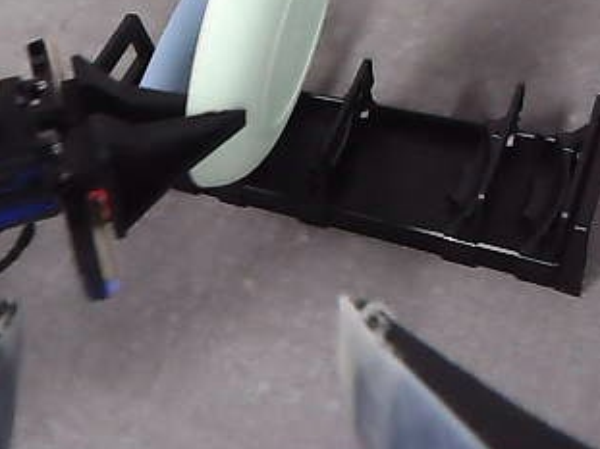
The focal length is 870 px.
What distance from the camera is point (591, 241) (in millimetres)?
629

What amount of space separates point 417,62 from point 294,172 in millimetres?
154

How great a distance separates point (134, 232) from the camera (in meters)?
0.70

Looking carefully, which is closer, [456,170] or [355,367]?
[355,367]

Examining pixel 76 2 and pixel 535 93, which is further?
pixel 76 2

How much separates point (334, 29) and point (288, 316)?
28.7 cm

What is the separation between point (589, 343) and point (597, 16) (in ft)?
0.97

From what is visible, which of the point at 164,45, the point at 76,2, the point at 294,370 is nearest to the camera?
the point at 164,45

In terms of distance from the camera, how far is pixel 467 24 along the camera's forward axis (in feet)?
2.49

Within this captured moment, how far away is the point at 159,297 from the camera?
2.169 ft

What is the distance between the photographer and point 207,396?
24.05 inches

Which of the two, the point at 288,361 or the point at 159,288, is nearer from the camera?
the point at 288,361

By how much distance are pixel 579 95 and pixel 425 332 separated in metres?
0.23

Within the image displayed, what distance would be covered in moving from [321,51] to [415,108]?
0.360 ft

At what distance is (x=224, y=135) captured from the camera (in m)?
0.43

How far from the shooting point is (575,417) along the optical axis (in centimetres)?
56.6

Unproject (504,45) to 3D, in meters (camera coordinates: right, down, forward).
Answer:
(0.169, -0.150, 0.739)

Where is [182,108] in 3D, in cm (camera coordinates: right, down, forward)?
(-6.2, -6.1, 45.2)

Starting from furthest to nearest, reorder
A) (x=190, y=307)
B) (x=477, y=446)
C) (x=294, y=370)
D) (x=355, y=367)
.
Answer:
1. (x=190, y=307)
2. (x=294, y=370)
3. (x=355, y=367)
4. (x=477, y=446)

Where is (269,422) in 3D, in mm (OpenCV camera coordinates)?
(-21, 132, 593)

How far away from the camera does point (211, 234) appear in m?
0.69

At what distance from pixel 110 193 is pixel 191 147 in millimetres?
49

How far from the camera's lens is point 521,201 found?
0.64m
